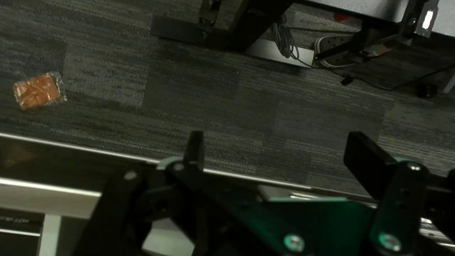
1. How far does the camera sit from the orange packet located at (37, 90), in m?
About 1.113 meters from the camera.
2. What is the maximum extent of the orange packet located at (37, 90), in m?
Somewhere around 0.203 meters.
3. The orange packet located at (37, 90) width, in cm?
Around 12.7 centimeters across.
